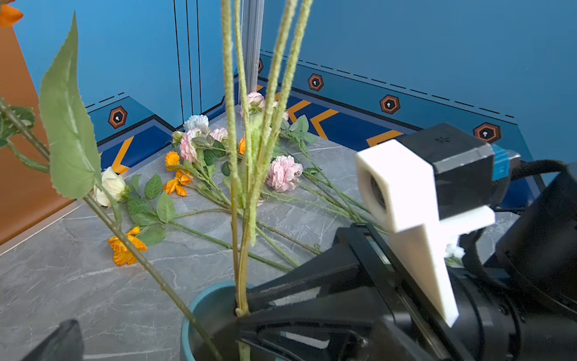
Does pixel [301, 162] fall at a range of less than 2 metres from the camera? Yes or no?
Yes
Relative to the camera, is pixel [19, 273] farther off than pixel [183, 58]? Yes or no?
No
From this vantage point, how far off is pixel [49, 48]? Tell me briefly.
About 0.400 metres from the camera.
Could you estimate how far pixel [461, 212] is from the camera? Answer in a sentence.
That's 0.152 metres.
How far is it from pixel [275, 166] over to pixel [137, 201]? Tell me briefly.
About 0.281 metres, straight-line.
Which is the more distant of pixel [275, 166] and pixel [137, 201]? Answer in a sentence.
I'd go with pixel [275, 166].
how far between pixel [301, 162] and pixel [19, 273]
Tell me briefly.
About 0.589 metres.
